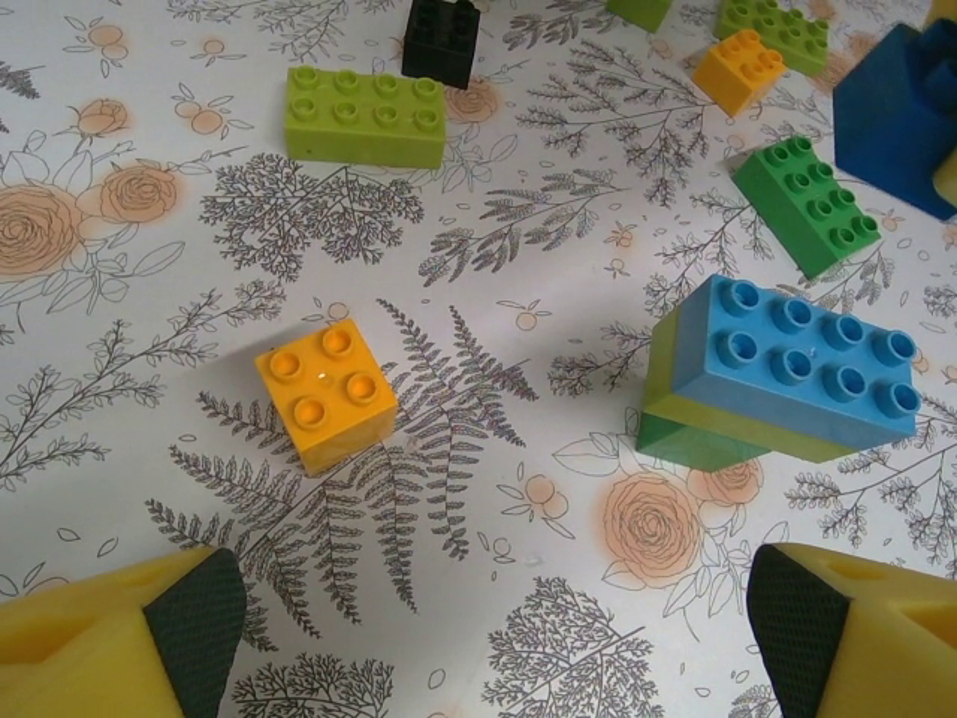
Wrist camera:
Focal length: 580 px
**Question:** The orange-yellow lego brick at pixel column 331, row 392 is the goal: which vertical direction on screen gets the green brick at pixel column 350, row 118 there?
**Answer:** down

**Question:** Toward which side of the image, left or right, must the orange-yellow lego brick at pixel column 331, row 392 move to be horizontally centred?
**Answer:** right

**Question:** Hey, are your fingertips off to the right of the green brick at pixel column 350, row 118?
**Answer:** yes

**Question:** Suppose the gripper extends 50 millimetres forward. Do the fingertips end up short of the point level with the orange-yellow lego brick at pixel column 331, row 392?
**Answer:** yes

